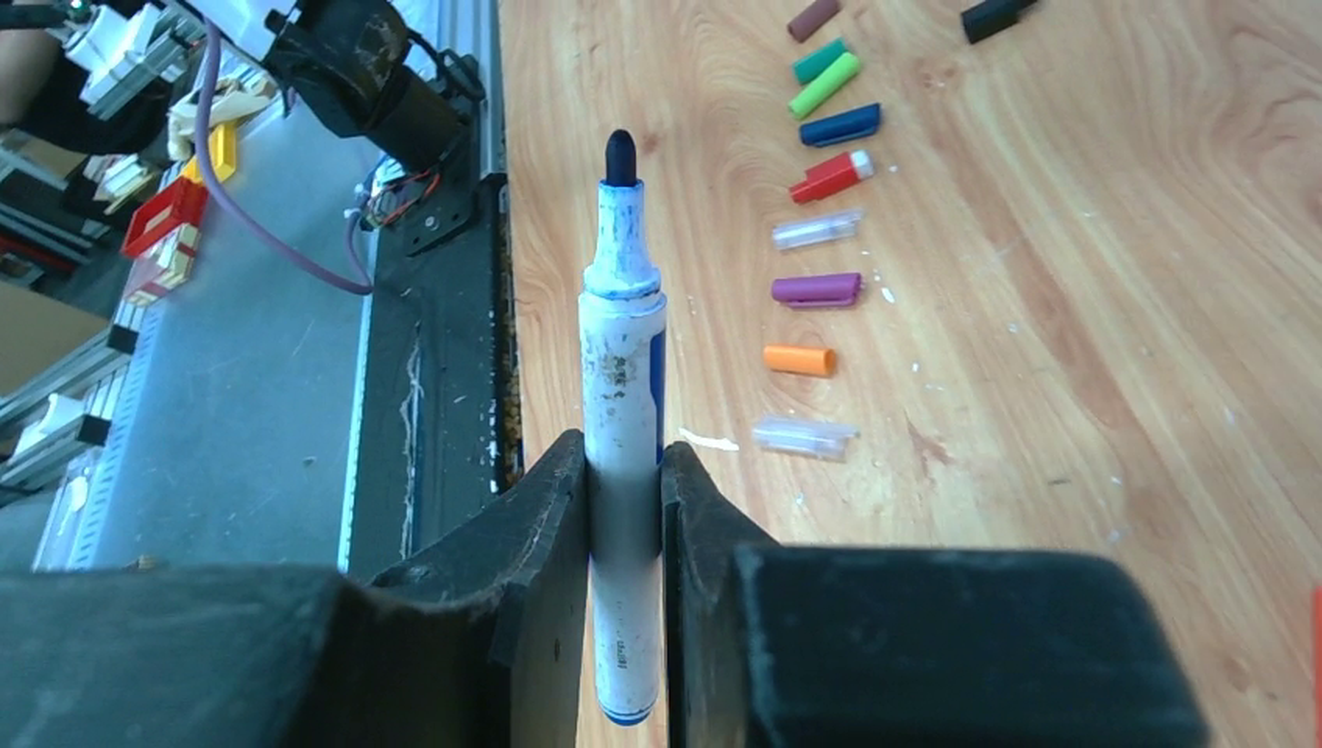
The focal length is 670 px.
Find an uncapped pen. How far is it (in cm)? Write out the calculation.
Position in the image: (622, 437)
Endpoints: (583, 428), (661, 428)
Apparent size = 661 − 583 = 78 px
Physical size ≈ 1.4 cm
Depth = focal length × physical size / apparent size = 670 × 1.4 / 78 = 12.0 cm
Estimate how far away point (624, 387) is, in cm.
11.0
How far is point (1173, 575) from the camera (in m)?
0.214
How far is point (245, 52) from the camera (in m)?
0.460
